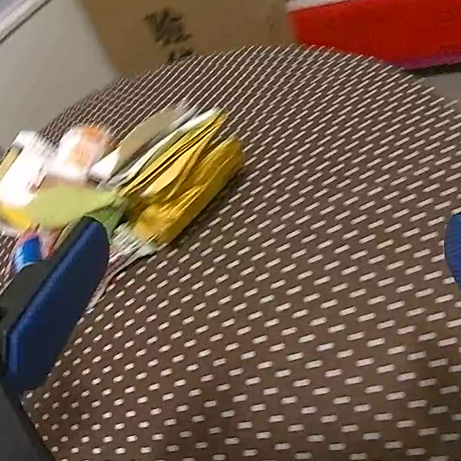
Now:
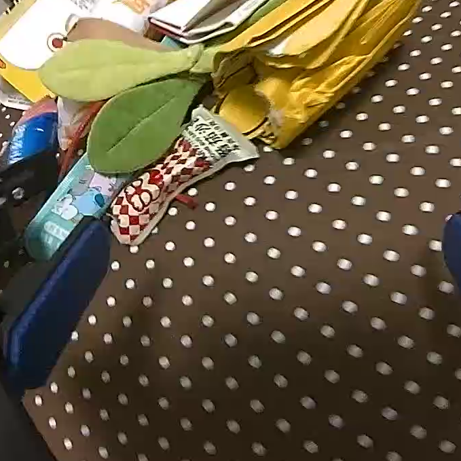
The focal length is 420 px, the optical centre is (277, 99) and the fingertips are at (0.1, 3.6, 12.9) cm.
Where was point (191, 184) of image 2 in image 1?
[117, 272]
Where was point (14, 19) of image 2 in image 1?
[3, 172]
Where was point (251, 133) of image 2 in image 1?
[151, 237]
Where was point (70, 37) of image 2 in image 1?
[41, 186]
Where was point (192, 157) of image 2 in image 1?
[116, 254]
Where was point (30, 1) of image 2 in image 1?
[11, 159]
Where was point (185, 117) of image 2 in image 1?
[112, 232]
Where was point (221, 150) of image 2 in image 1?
[133, 249]
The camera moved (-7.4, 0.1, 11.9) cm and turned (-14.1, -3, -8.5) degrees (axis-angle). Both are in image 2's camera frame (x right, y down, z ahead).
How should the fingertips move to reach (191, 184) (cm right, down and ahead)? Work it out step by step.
In image 1: (117, 272)
Lens distortion: too large to triangulate
Depth ≈ 17.8 cm
Right of the camera = (x − centre x) × depth ÷ focal length = (191 − 277) × 17.8 ÷ 420 = -3.6 cm
Down from the camera = (y − centre y) × depth ÷ focal length = (184 − 99) × 17.8 ÷ 420 = 3.6 cm
Offset = (right, down, depth) − fingertips = (-3.6, 3.6, 17.8) − (0.1, 3.6, 12.9) = (-3.7, 0.0, 4.9) cm
Between the fingers? no
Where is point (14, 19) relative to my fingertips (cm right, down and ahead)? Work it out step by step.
In image 1: (3, 172)
Lens distortion: too large to triangulate
Depth ≈ 23.9 cm
Right of the camera ≈ -17.7 cm
Down from the camera ≈ -5.4 cm
Offset = (right, down, depth) − fingertips = (-17.7, -5.4, 23.9) − (0.1, 3.6, 12.9) = (-17.8, -9.0, 11.0) cm
Between the fingers? no
